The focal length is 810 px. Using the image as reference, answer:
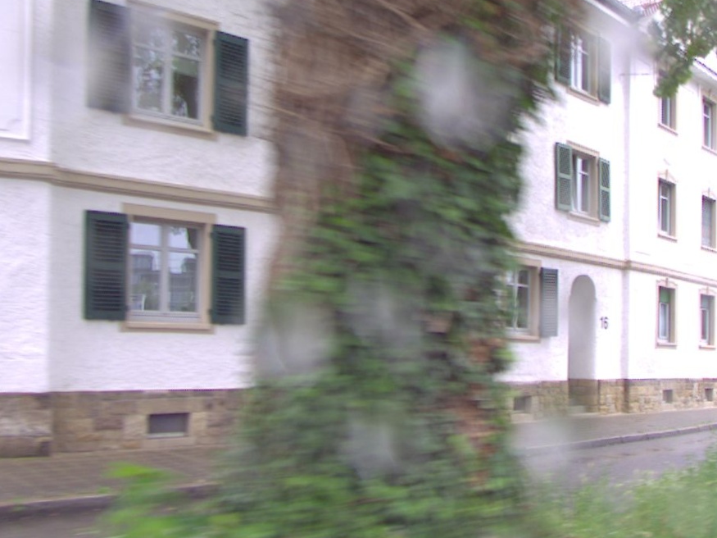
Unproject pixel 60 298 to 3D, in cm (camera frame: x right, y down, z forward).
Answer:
(-420, 40, 1154)

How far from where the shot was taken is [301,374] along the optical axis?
9.29 ft

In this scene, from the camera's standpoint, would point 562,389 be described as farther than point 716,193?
No

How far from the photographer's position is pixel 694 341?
24.0 meters

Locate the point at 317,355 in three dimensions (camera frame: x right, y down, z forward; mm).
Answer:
(-143, 296, 2867)

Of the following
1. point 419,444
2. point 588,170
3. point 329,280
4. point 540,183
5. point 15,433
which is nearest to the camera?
point 329,280

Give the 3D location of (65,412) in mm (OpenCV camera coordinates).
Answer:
(-4097, 1944, 11347)

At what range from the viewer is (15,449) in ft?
35.3

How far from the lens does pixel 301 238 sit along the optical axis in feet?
9.81

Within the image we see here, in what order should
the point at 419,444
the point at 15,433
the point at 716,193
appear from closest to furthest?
the point at 15,433
the point at 419,444
the point at 716,193

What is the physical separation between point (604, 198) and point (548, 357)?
4.53 m

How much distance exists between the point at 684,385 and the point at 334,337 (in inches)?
883

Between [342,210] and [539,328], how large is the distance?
16.0 meters

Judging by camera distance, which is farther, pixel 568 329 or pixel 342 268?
pixel 568 329

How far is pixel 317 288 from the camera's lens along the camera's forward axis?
9.53 ft

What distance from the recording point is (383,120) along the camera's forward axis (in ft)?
9.55

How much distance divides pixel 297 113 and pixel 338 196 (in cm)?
32

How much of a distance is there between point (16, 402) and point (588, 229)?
46.1 feet

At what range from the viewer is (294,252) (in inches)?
121

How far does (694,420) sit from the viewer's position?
1881cm

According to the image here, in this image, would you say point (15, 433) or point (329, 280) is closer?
point (329, 280)

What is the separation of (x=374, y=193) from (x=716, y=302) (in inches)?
995

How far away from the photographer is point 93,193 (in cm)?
1195
